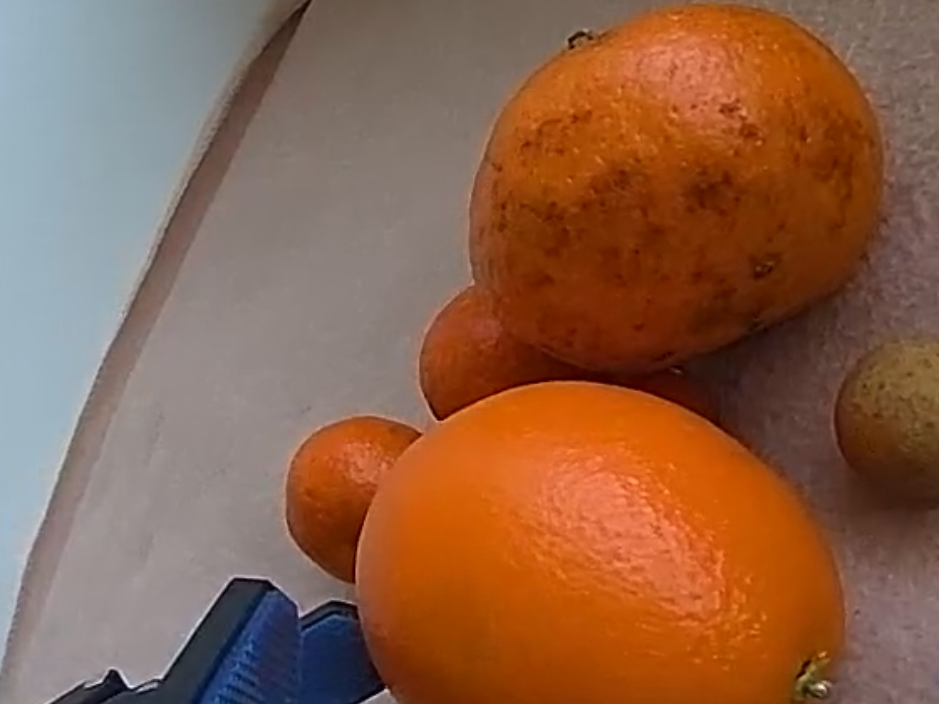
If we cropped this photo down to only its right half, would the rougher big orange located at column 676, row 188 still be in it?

Yes

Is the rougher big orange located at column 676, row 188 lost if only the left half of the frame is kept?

Yes

